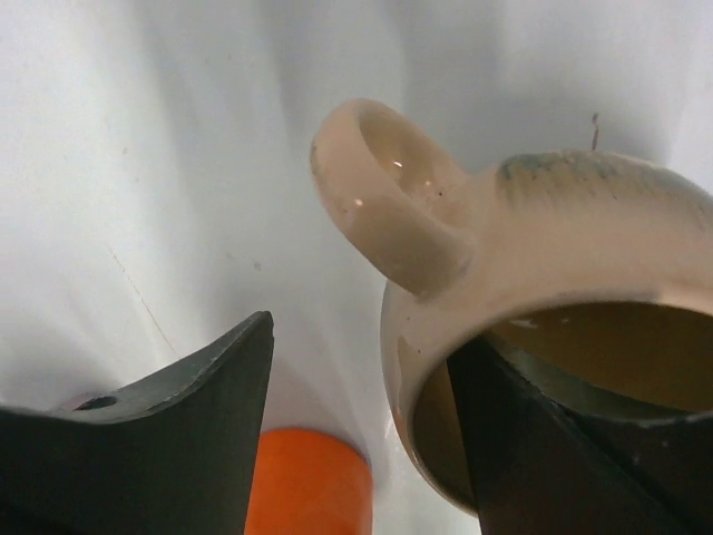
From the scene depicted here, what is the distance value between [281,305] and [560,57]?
14.7 centimetres

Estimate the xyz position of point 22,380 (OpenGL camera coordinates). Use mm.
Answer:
(-201, -66, -256)

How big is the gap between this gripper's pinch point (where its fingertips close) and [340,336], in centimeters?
6.0

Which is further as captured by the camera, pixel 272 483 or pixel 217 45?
pixel 272 483

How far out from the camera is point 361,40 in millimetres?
145

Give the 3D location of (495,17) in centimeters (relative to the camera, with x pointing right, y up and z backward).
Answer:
(4.2, 8.0, -13.7)

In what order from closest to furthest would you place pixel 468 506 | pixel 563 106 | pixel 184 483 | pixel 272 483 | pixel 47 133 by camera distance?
pixel 184 483
pixel 468 506
pixel 563 106
pixel 47 133
pixel 272 483

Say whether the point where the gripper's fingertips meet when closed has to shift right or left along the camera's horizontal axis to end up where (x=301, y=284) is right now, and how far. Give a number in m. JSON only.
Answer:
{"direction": "left", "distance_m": 0.026}

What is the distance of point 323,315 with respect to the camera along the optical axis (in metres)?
0.202

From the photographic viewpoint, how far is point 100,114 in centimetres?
17.0

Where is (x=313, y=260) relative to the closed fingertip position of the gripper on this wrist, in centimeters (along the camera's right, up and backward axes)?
(-1.9, 2.1, -3.9)

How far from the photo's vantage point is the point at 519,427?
81mm

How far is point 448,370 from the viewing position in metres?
0.140

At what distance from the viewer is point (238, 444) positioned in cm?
10.8

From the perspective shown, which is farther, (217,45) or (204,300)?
(204,300)

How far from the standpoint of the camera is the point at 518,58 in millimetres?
142

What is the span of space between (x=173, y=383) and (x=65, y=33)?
14.8 centimetres

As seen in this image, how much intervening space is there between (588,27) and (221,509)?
0.556ft

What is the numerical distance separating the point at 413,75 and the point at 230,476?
0.438ft

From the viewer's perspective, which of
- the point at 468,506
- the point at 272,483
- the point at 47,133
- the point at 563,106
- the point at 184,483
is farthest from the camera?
the point at 272,483

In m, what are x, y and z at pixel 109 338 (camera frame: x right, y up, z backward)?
(-0.133, -0.036, -0.229)

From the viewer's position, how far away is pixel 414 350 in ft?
0.310

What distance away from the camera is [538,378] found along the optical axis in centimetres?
8.7

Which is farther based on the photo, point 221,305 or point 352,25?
point 221,305

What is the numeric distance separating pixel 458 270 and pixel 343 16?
0.101 meters

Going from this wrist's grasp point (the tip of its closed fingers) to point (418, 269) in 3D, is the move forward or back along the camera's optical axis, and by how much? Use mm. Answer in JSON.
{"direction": "back", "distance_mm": 57}

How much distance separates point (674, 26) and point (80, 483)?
0.601 feet
